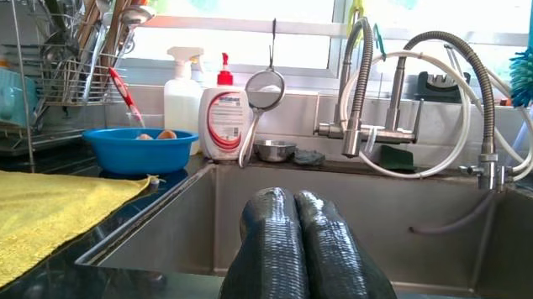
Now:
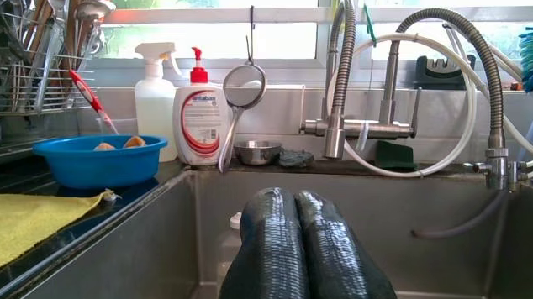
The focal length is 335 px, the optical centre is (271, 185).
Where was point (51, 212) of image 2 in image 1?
[109, 190]
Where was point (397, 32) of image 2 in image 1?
[404, 49]
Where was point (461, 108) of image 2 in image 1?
[456, 119]
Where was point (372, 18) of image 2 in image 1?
[383, 36]
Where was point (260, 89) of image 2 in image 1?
[279, 93]
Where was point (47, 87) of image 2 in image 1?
[92, 82]
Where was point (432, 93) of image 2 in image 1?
[432, 105]
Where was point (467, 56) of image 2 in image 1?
[463, 74]
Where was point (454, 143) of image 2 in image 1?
[449, 150]
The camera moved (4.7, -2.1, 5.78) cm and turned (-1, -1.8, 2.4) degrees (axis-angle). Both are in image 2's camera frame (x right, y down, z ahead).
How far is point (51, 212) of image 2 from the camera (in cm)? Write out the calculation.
Match in image 1: (109, 190)
Lens distortion: small
Corrected for the turn = (109, 190) rotated by (1, 1.8, -2.4) degrees = (122, 191)
Shift in x = 122 - 51 = 71 px
Pixels from centre = 122 - 271 = -149 px
Depth = (focal length * move right - pixels from centre * move ahead) / shift = (335 * 4.7 - (-149) * 5.78) / 71 = (1574.5 - (-861.22)) / 71 = 2435.72 / 71 = 34.3 cm
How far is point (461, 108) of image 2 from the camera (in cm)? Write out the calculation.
Match in image 1: (456, 119)
Lens distortion: small
Corrected for the turn = (456, 119) rotated by (1, 1.8, -2.4) degrees = (468, 104)
Shift in x = 468 - 461 = 7 px, too small to triangulate
Depth ~ 57.3 cm
